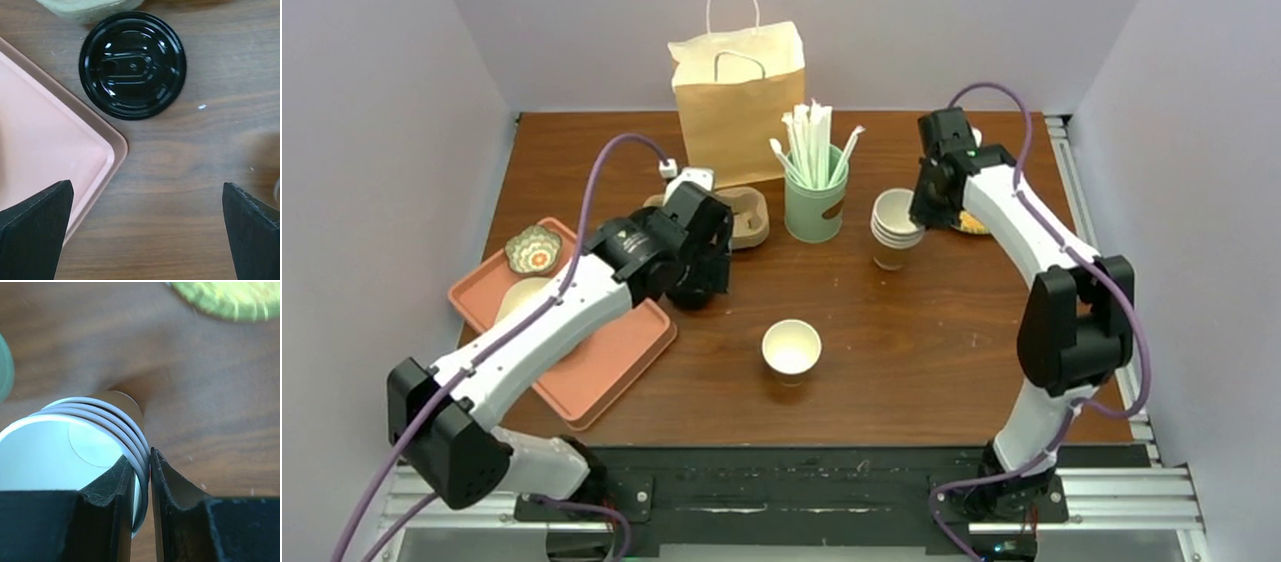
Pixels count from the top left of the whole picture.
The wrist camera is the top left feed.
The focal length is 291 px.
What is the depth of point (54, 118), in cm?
30.9
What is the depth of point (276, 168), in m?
0.321
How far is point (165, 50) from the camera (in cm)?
24.7
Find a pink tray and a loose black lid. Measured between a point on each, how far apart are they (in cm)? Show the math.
Pink tray: pixel (46, 139), depth ≈ 31.5 cm
Loose black lid: pixel (133, 65), depth ≈ 25.5 cm
Gap across the image ≈ 12.0 cm
Depth gap = 31.5 - 25.5 = 6.0 cm
Total distance = sqrt(gap across the image^2 + depth gap^2) = sqrt(12.0^2 + 6.0^2) = 13.4 cm
